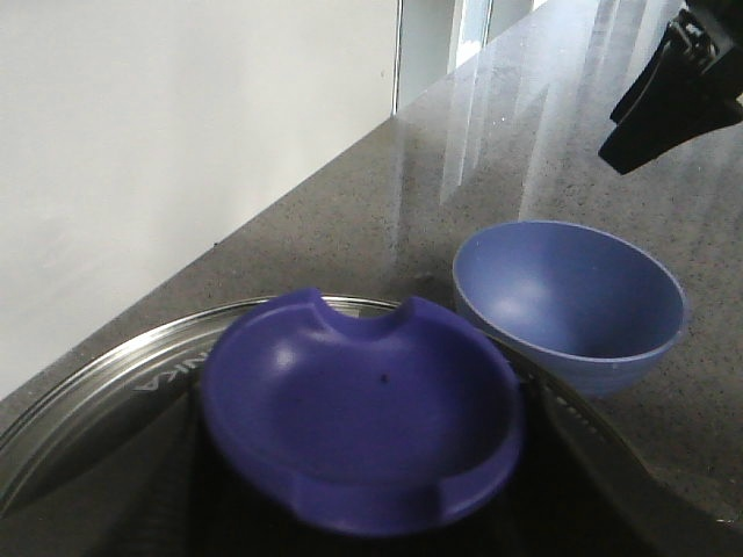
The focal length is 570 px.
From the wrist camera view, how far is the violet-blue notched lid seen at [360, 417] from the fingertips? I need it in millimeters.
5 mm
